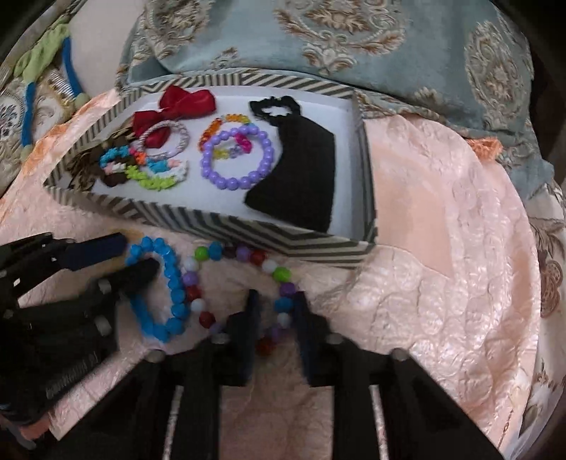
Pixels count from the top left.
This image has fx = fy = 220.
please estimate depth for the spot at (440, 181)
18.4 cm
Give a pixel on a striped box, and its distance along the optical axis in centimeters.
(247, 230), 11.7 cm
